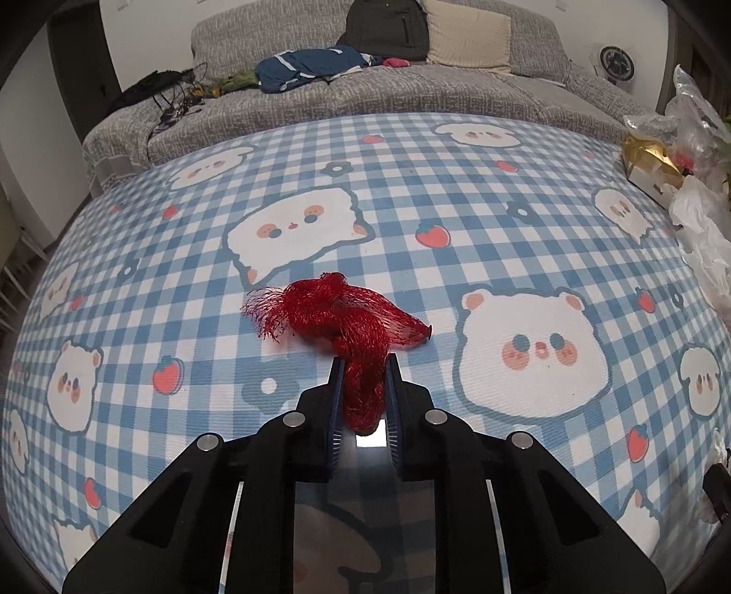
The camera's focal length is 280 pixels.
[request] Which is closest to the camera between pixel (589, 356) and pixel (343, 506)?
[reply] pixel (343, 506)
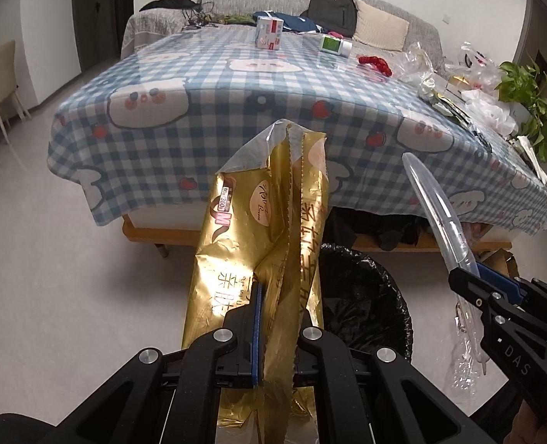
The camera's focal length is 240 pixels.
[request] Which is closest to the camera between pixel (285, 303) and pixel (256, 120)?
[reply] pixel (285, 303)
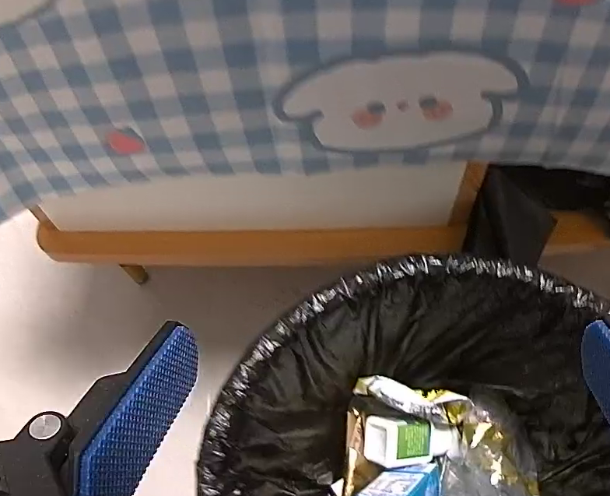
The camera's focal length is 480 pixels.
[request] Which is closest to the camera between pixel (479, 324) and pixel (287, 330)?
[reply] pixel (287, 330)
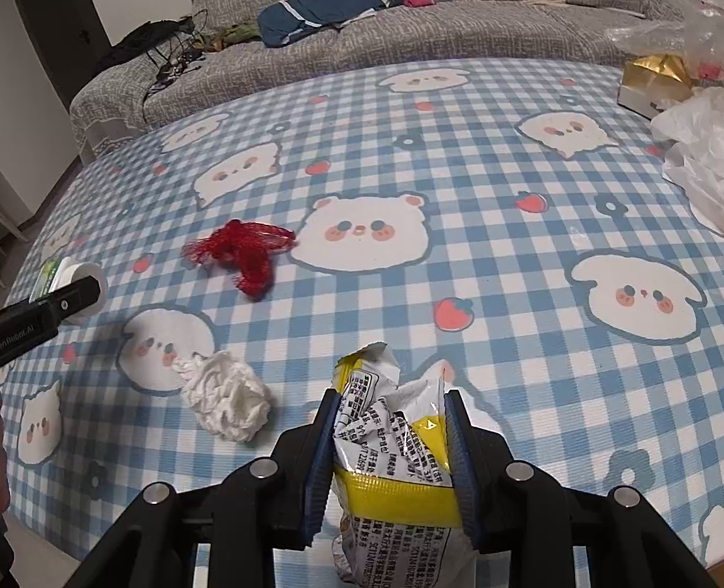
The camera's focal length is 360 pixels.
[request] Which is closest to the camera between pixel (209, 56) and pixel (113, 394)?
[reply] pixel (113, 394)
